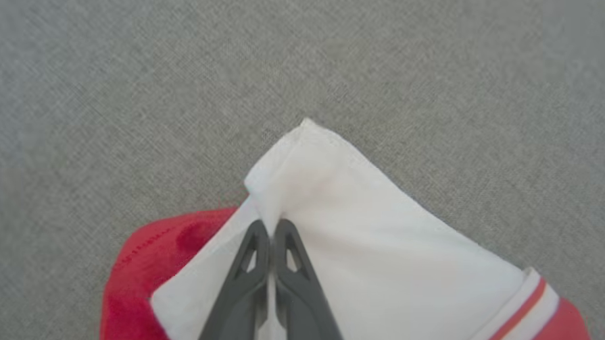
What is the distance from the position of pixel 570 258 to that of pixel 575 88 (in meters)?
0.094

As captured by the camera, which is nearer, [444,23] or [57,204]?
[57,204]

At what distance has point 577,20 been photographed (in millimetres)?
206

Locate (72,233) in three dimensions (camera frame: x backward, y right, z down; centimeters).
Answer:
(-13.3, -9.8, 2.7)

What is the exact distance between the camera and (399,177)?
152mm

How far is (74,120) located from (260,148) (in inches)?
3.34

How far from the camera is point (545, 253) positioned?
6.04 inches

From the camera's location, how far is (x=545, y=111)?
0.580 feet

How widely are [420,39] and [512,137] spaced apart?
67mm

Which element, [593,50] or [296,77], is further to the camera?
[593,50]

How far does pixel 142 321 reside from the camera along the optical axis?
11.1 centimetres

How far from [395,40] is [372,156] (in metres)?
0.064

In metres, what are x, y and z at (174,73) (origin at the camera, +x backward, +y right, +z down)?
(-0.152, -0.059, -0.045)

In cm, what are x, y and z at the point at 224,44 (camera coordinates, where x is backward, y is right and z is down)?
(-15.9, -3.7, -6.0)

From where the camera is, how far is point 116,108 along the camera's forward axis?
145 millimetres

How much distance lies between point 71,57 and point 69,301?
0.111m

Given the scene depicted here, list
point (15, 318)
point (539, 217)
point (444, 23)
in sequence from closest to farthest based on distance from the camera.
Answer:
point (15, 318) < point (539, 217) < point (444, 23)

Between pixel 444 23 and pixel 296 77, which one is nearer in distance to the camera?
pixel 296 77

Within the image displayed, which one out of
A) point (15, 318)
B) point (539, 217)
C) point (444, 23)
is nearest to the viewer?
point (15, 318)

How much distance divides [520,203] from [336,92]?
0.329 ft

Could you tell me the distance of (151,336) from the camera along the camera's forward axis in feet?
0.363

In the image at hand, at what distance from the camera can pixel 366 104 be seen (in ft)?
0.523

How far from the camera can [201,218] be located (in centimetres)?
12.0
